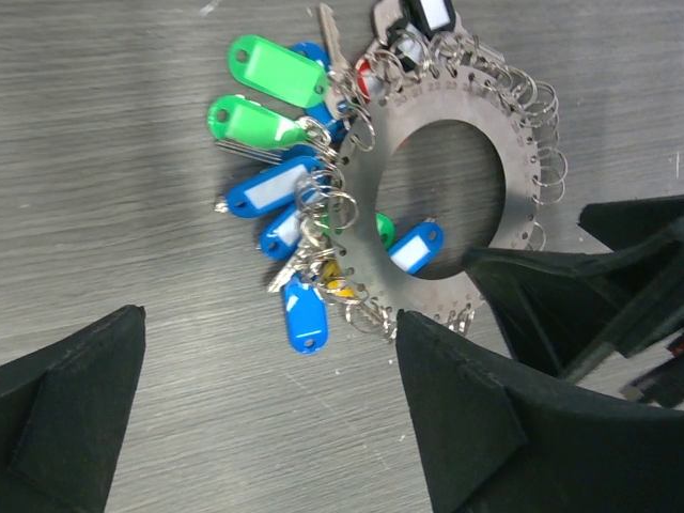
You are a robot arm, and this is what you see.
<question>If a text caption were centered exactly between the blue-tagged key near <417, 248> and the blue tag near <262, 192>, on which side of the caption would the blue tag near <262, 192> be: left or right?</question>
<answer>left</answer>
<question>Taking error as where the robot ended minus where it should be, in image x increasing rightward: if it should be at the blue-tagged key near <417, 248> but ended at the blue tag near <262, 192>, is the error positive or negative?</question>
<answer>negative</answer>
